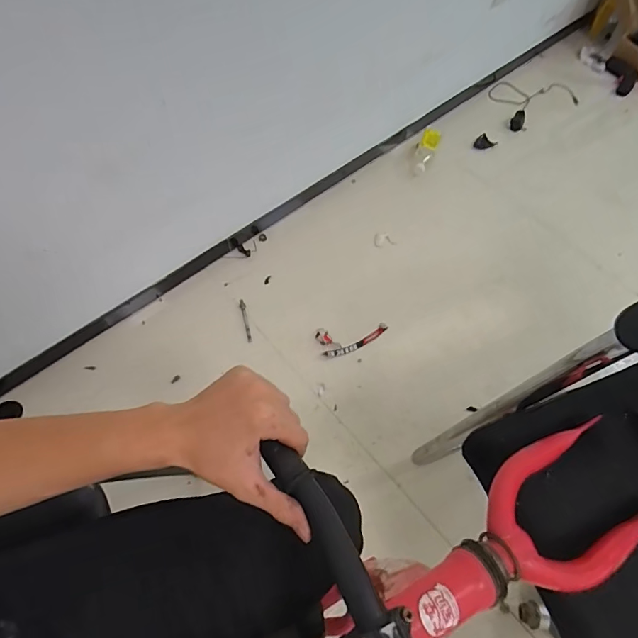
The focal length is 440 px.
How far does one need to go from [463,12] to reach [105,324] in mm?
1178

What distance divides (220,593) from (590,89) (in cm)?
183.8

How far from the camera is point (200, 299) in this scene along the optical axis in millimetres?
1082

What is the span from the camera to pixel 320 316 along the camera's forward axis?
105.0 centimetres

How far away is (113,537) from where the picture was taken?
15.97 inches

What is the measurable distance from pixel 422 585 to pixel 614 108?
5.702ft

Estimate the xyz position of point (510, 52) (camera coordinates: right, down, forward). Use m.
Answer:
(0.612, -0.852, 1.412)

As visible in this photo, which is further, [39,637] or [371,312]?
[371,312]

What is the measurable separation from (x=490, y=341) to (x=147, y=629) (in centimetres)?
90.6

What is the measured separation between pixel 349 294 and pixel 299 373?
0.239m

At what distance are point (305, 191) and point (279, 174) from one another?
0.133 metres

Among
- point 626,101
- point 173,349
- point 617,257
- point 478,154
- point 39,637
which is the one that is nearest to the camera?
point 39,637

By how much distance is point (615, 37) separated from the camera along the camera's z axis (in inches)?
63.85

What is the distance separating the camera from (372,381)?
99.8 cm

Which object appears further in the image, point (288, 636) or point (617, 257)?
point (617, 257)

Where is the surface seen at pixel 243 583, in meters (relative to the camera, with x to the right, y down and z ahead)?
(-0.070, 0.244, 0.409)

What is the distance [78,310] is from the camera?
0.905 metres

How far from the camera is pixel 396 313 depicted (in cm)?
110.4

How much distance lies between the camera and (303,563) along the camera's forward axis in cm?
41.9

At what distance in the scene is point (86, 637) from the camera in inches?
14.19

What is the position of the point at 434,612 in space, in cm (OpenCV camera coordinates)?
(8.5, 21.7, 32.6)

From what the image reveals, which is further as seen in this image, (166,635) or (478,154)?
(478,154)

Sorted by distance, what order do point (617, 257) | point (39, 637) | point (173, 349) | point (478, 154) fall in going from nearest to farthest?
point (39, 637) → point (173, 349) → point (617, 257) → point (478, 154)
